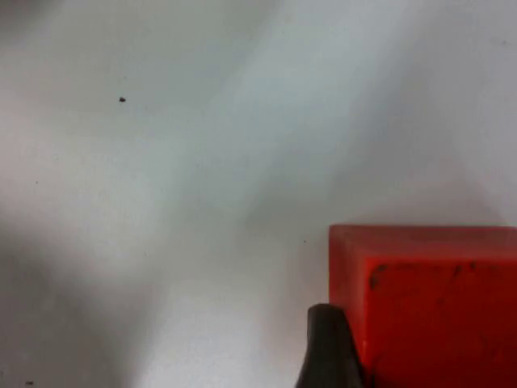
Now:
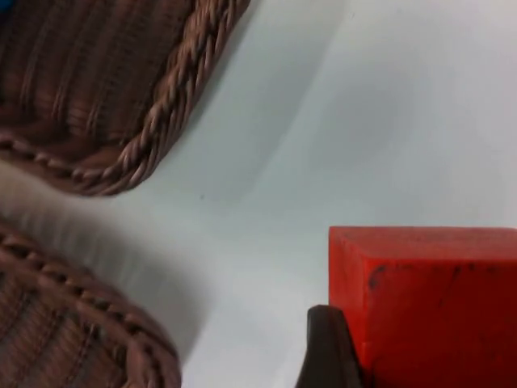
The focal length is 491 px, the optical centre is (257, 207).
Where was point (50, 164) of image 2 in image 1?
out of view
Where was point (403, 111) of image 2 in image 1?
out of view
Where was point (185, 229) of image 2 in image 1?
[78, 182]
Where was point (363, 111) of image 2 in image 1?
out of view
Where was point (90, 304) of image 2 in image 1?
out of view
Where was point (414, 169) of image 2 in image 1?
out of view
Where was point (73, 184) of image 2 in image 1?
out of view
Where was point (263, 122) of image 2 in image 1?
out of view
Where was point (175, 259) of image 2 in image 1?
[61, 249]
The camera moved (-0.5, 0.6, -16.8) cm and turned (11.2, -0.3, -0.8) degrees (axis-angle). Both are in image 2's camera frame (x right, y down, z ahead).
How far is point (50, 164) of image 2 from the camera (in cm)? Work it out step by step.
Same point in image 1: out of view, so can't triangulate
Depth ≈ 24.6 cm
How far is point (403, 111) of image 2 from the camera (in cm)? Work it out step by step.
Same point in image 1: out of view, so can't triangulate
Depth ≈ 31.5 cm
